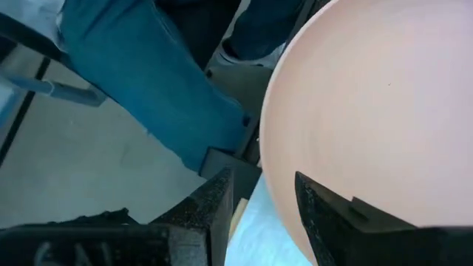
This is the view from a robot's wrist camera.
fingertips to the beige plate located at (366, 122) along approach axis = 4.7 cm
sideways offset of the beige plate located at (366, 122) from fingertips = 7.0 cm right
